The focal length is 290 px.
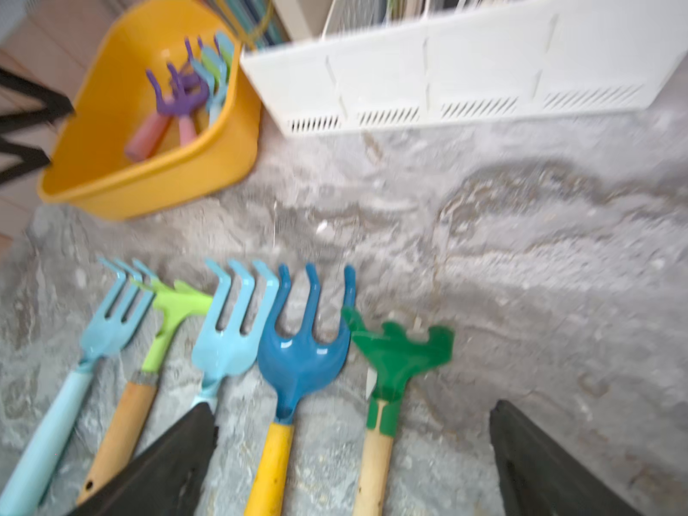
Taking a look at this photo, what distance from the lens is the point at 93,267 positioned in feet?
1.210

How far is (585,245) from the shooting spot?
196 millimetres

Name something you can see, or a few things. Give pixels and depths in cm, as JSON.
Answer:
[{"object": "green rake", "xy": [399, 352], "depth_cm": 20.3}]

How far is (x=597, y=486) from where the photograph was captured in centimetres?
5.9

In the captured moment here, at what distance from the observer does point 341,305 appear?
0.790 feet

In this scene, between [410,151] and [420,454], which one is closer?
[420,454]

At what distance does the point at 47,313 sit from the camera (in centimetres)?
36.1

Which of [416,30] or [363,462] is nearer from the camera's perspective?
[363,462]

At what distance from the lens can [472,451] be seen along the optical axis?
17.5cm

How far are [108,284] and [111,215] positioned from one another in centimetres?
7.7

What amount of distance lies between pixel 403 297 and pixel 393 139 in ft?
0.506

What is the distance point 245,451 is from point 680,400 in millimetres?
276

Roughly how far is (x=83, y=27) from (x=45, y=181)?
1.493 feet

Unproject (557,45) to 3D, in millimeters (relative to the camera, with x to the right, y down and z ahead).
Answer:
(151, -140, 195)

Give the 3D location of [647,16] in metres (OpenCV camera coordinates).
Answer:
(0.190, -0.140, 0.171)

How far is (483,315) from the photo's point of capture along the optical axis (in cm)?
20.1

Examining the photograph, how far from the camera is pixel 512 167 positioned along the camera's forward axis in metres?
0.235

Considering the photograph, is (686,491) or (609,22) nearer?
(686,491)
